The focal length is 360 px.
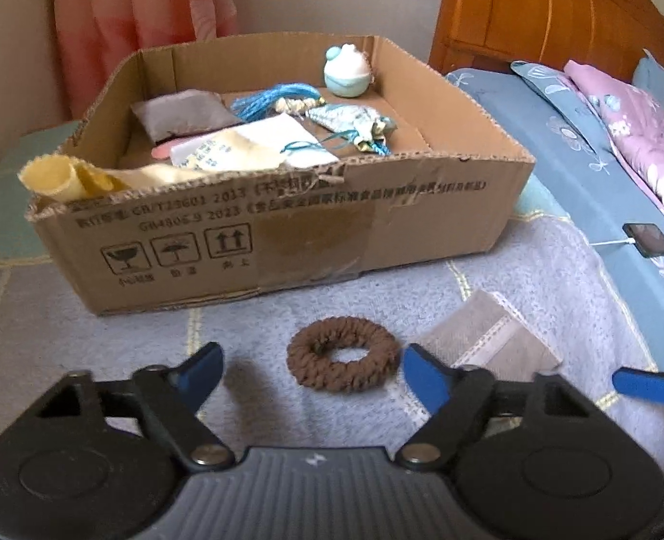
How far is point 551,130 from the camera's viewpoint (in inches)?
26.76

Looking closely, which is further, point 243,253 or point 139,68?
point 139,68

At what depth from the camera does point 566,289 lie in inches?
8.26

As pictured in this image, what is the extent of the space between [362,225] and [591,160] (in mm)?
760

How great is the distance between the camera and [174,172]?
17.6cm

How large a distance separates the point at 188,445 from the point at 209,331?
114 mm

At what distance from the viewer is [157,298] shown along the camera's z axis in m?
0.167

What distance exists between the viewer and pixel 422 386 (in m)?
0.123

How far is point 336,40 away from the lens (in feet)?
1.010

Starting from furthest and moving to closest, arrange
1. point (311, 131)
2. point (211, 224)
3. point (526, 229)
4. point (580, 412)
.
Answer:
point (311, 131) → point (526, 229) → point (211, 224) → point (580, 412)

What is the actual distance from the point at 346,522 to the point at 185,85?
36.5 cm

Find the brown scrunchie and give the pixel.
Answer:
(344, 360)

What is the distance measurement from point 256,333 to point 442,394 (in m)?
0.100

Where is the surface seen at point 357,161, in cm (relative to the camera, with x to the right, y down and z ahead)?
(1.0, -4.3, 13.9)

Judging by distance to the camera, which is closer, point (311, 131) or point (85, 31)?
point (311, 131)

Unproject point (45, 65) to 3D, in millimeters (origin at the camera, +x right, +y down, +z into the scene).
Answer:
(-456, -329, 364)

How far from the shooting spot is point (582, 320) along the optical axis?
197 mm

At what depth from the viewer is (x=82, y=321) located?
163 millimetres
